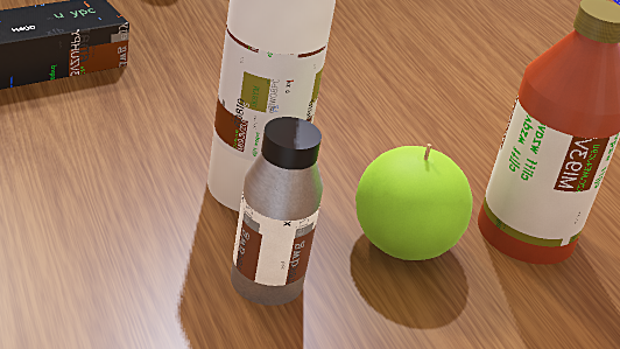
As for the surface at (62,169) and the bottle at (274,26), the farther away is the surface at (62,169).
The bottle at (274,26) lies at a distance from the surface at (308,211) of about 10 cm.
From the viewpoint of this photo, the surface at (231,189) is 60 cm away.
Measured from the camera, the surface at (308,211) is 52 cm away.
